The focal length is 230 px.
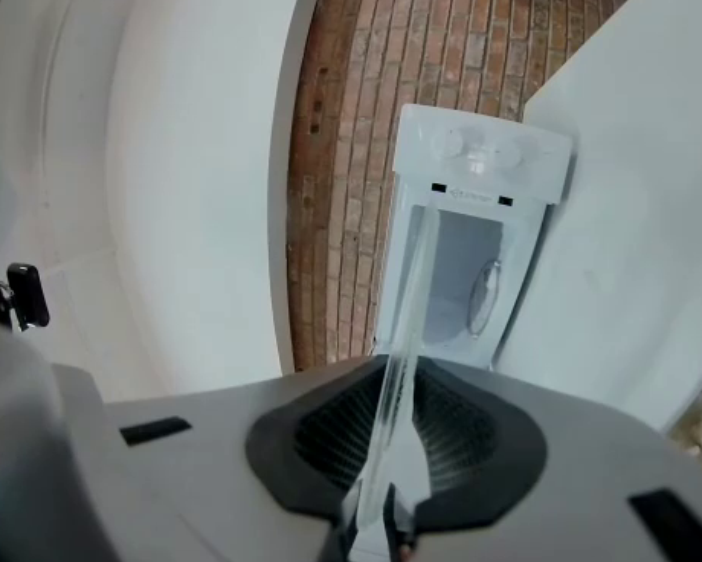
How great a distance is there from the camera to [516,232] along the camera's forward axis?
30.8cm

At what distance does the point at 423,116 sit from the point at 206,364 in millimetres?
1618

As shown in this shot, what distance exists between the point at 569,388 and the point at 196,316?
1.404 metres

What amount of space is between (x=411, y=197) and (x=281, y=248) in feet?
1.966

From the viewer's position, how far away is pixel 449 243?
0.571m

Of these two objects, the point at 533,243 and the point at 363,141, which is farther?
the point at 363,141

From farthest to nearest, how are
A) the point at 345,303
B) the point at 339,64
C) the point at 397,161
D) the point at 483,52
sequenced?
the point at 345,303, the point at 339,64, the point at 483,52, the point at 397,161

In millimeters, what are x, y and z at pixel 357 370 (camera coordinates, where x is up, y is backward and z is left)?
(-37, -97, -2)

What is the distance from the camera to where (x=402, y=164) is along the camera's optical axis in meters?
0.291

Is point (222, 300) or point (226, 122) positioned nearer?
point (226, 122)

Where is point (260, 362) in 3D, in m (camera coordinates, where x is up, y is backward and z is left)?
(-0.377, -1.057, 0.420)

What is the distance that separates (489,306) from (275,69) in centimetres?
84.4

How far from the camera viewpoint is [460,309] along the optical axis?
1.967 feet

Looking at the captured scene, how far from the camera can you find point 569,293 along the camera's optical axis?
215 millimetres

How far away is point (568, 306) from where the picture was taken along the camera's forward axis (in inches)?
8.49

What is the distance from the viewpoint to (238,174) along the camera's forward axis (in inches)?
26.95

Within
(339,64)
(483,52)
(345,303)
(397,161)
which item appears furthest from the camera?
(345,303)

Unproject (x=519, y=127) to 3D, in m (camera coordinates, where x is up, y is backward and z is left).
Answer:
(0.195, -0.205, -0.213)

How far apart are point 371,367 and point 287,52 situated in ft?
2.661

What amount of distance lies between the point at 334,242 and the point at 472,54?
2.417 ft

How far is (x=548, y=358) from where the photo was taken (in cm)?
24.3

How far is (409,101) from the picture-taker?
521 millimetres

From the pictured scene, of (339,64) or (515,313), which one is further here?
(339,64)
